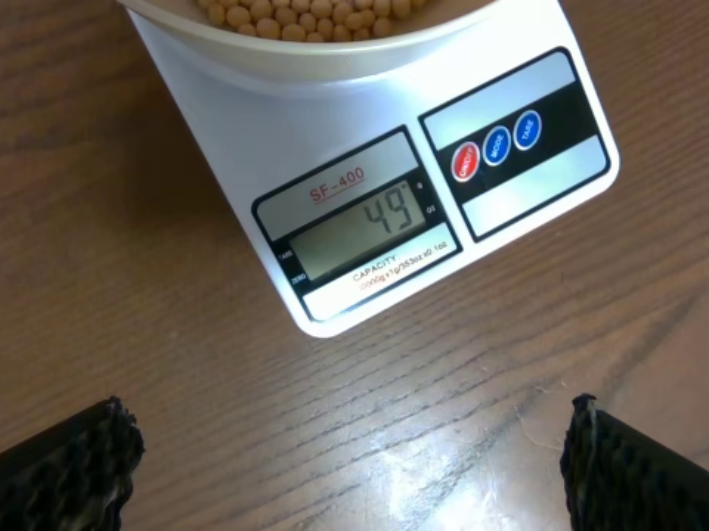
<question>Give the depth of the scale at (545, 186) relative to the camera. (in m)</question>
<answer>Approximately 0.196 m</answer>
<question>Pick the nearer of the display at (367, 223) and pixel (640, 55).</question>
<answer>The display at (367, 223)</answer>
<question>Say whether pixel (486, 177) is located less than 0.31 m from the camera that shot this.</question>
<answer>Yep</answer>
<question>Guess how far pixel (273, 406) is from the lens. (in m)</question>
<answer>Approximately 0.203 m</answer>
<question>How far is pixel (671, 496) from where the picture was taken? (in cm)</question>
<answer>Approximately 7.1 cm</answer>
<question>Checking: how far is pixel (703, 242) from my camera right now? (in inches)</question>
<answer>Approximately 8.9 in</answer>
